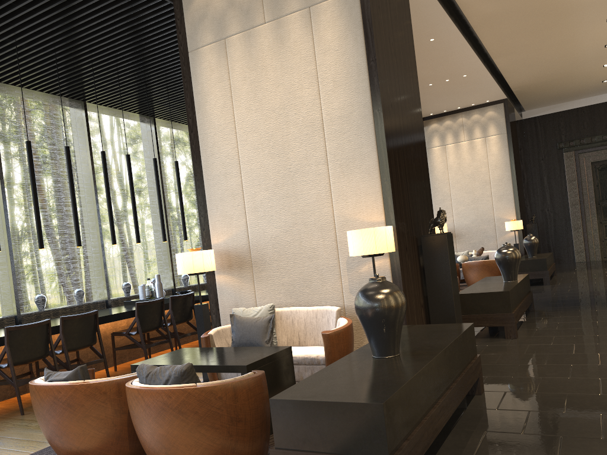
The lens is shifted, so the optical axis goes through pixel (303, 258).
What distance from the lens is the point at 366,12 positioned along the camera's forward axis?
14.7 feet

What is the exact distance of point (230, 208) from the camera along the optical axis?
5.32 meters

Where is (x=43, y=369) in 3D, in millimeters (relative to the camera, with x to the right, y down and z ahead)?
(-2746, 1178, 5543)

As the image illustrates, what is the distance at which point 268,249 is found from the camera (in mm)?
5129

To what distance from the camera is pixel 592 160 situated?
1410cm

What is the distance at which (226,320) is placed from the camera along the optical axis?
5.44 m

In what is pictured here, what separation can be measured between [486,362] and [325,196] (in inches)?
82.6

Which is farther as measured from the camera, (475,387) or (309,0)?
(309,0)

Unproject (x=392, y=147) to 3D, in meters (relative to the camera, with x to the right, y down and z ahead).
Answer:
(0.77, -0.97, 4.58)

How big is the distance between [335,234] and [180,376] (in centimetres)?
243

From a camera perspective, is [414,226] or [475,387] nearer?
[475,387]

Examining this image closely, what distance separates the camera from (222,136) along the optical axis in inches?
209

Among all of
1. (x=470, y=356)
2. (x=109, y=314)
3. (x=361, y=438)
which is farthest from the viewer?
(x=109, y=314)

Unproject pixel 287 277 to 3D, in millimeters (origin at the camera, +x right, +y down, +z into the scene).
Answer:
(-151, 183, 5045)

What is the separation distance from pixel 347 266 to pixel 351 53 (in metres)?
1.86

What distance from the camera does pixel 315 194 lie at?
4.84 m

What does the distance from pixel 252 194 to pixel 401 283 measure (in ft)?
5.67

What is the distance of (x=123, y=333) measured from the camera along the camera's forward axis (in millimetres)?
6351

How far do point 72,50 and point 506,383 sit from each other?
6.03 meters

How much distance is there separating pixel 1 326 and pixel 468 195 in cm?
1024

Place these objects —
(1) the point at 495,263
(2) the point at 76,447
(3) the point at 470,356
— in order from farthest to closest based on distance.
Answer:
(1) the point at 495,263 > (3) the point at 470,356 > (2) the point at 76,447

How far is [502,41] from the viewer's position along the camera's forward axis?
9.04m

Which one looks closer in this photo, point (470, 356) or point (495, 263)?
point (470, 356)
